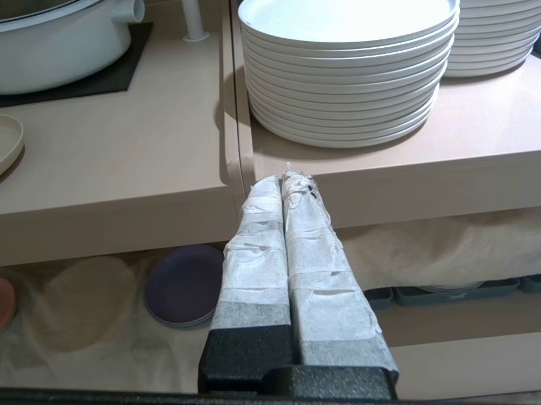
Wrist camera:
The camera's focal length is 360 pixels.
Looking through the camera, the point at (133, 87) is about 23.1 in away.
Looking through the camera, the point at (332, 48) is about 13.2 in away.
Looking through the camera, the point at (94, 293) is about 31.4 in away.
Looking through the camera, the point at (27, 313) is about 30.5 in away.
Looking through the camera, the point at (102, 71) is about 25.1 in away.
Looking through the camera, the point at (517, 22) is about 18.7 in away.
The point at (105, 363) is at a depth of 28.1 in.
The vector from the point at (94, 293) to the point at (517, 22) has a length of 35.5 in.
